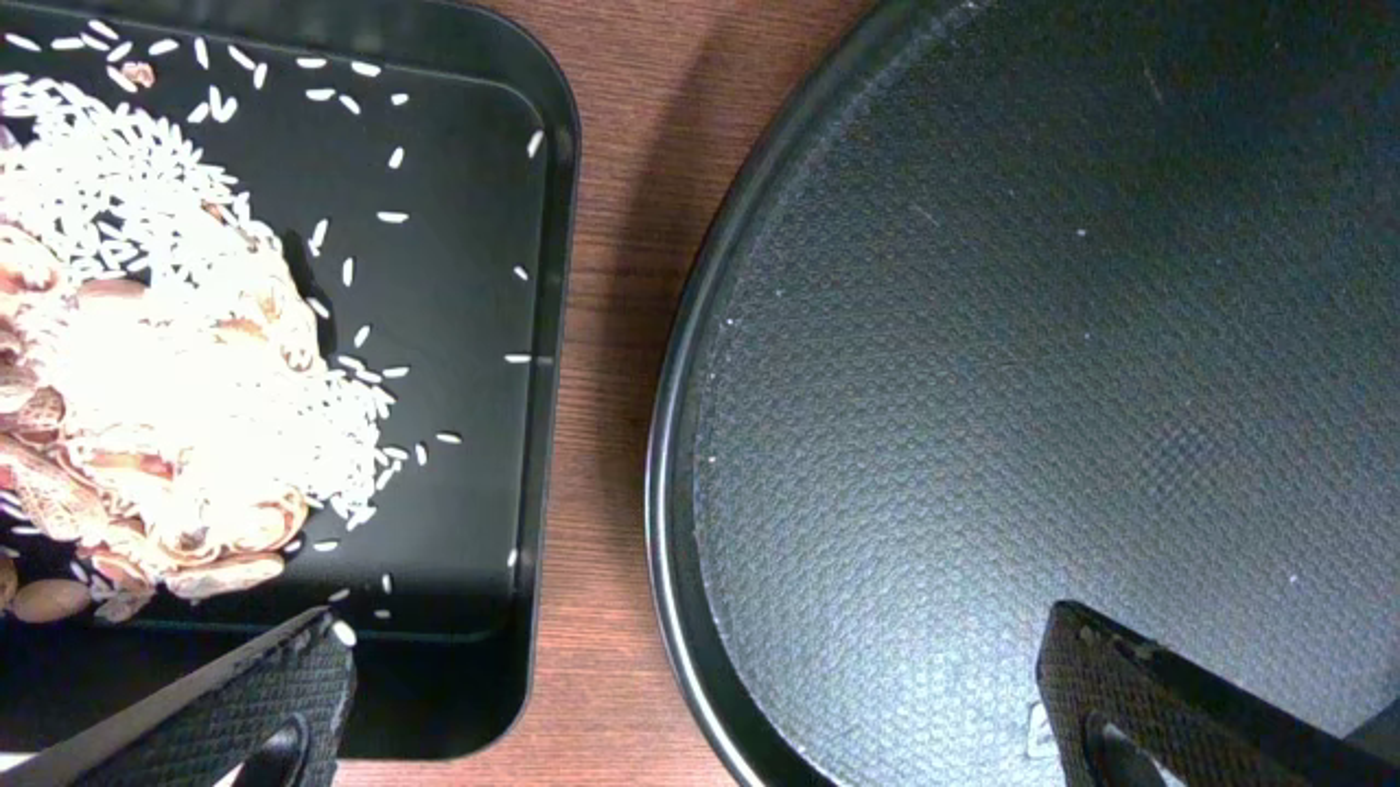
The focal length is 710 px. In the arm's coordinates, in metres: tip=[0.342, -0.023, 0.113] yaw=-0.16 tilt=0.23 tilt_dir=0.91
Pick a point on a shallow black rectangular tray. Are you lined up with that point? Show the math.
Shallow black rectangular tray: pixel (445, 298)
Spot straight below the gripper: (655, 424)
Gap right in the picture ≈ -0.057 m
Gap up in the picture ≈ 0.033 m
Picture right, in the arm's axes = (cos(yaw), sin(yaw)) = (cos(-0.16), sin(-0.16)) = (0.987, -0.159)
Picture up, in the arm's axes = (-sin(yaw), cos(yaw)) = (0.159, 0.987)
Move = gap right × picture right + gap up × picture up = -0.057 × (0.987, -0.159) + 0.033 × (0.159, 0.987) = (-0.051, 0.042) m
Target = tip + move = (0.342, -0.023) + (-0.051, 0.042) = (0.291, 0.019) m
Distance to move = √((-0.051)² + 0.042²) = 0.066 m
Lined up (within 0.02 m)? 0.066 ≥ 0.02, so no
